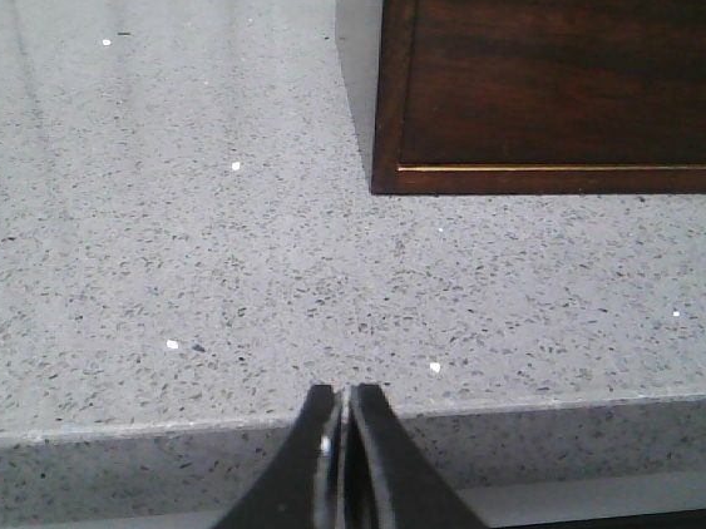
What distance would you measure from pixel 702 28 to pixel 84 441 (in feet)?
0.874

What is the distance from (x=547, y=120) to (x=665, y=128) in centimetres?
5.3

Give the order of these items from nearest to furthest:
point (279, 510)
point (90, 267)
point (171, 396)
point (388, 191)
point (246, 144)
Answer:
point (279, 510), point (171, 396), point (90, 267), point (388, 191), point (246, 144)

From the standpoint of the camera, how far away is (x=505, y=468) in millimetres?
196

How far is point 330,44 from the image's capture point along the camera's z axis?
1.538 feet

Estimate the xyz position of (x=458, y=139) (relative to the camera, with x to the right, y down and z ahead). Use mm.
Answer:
(46, -54, 269)

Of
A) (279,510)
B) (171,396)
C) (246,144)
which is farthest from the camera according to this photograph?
(246,144)

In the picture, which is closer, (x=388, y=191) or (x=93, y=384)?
(x=93, y=384)

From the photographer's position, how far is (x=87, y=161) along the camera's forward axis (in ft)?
0.984

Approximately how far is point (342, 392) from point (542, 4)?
0.632 feet

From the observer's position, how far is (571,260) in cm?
24.6

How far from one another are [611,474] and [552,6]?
6.70 inches

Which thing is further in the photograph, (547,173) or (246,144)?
(246,144)

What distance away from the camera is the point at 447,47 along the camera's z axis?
0.801 ft

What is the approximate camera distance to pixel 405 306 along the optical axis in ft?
0.719

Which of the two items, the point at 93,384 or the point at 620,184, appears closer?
the point at 93,384

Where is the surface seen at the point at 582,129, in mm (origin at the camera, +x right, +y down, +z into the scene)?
(100, -59, 270)

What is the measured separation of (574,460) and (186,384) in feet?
0.406

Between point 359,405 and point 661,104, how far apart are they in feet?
0.748

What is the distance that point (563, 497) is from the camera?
0.677ft

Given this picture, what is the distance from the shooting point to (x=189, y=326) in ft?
0.681

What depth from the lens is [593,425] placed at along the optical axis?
7.54 inches

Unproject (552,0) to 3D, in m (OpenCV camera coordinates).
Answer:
(0.076, -0.101, 0.237)
